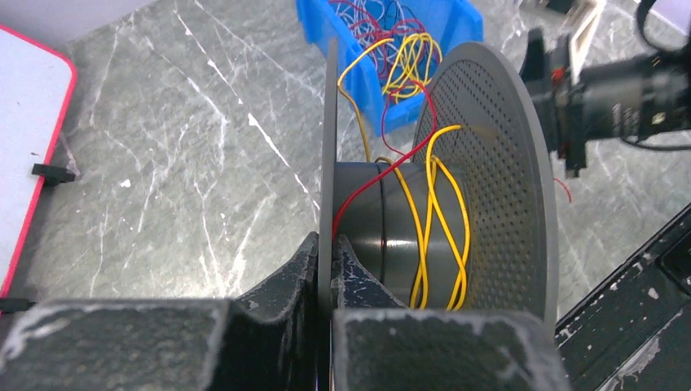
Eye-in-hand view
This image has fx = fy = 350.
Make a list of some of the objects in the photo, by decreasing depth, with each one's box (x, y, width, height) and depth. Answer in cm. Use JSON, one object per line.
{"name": "yellow cable", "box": [383, 33, 59, 70], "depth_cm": 45.6}
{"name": "blue plastic bin", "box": [296, 0, 187, 136], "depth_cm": 42.7}
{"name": "yellow cable", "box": [375, 156, 54, 153], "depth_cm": 15.4}
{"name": "yellow cable", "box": [425, 125, 45, 185], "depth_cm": 15.2}

